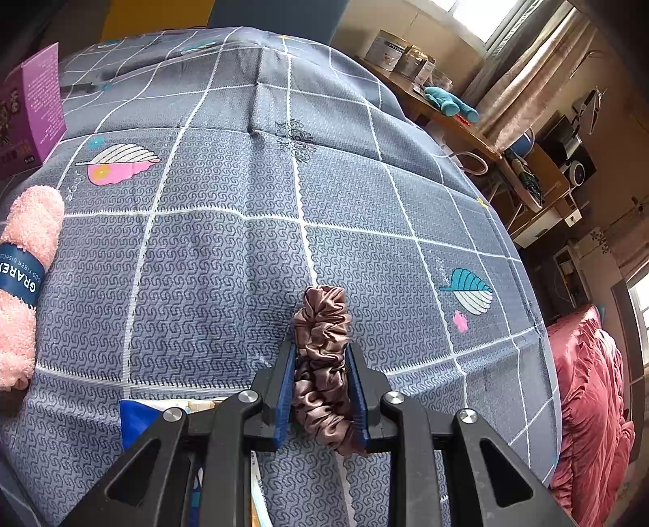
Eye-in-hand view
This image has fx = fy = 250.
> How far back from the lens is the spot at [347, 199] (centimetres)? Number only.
19.5
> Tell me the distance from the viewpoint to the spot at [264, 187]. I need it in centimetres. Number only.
16.7
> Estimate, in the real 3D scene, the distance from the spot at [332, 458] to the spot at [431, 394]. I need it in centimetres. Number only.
7.6
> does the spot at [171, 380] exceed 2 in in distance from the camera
Yes
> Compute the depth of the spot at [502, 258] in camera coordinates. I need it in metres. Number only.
0.268
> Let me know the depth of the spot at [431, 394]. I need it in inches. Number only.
5.4
